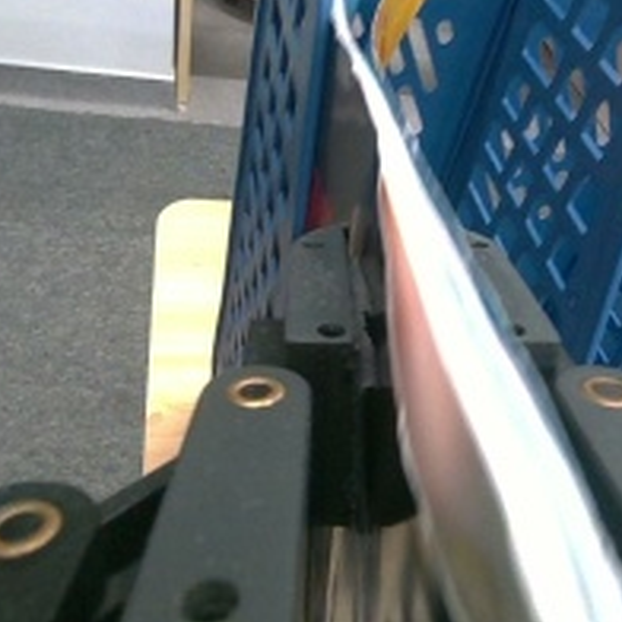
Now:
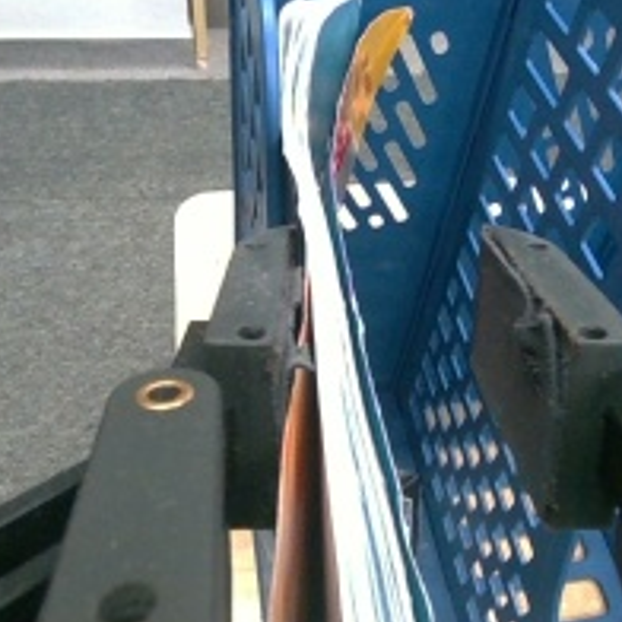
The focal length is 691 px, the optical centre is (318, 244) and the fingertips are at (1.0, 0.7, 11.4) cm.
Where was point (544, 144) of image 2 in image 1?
[537, 119]
